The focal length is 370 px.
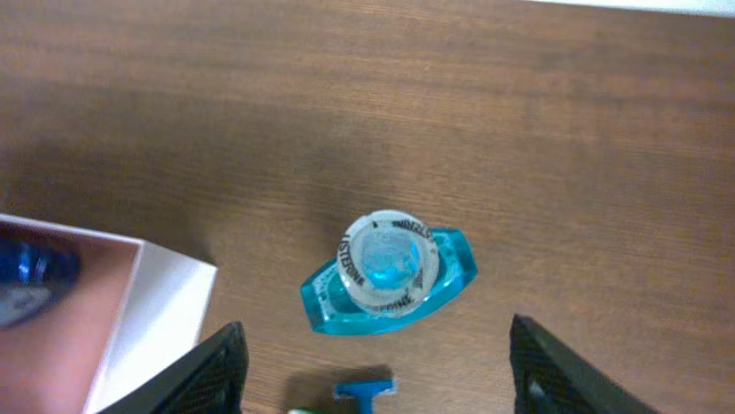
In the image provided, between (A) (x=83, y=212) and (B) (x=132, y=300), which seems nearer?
(B) (x=132, y=300)

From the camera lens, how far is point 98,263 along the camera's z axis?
0.30 meters

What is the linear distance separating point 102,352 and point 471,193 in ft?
1.02

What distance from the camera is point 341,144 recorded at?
12.69 inches

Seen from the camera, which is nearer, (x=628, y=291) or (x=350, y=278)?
(x=350, y=278)

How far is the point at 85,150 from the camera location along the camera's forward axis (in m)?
0.34

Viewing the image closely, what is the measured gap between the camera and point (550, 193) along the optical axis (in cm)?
29.7

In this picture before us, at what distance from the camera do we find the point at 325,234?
0.30 meters

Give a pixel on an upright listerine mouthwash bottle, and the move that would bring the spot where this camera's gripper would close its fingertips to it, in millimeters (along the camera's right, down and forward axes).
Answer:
[389, 274], offset (8, -14, 18)

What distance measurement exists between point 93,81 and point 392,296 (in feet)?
1.30

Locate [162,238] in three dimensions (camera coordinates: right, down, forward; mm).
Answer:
(-166, 27, 306)

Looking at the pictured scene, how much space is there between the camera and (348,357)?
268 millimetres

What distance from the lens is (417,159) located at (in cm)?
31.3

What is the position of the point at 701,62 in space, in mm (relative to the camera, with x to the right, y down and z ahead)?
(297, -126, 326)

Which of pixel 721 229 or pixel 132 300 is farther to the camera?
pixel 721 229

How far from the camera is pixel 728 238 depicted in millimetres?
277

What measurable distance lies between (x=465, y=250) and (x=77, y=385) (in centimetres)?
30.1

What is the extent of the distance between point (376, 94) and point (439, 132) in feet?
0.22
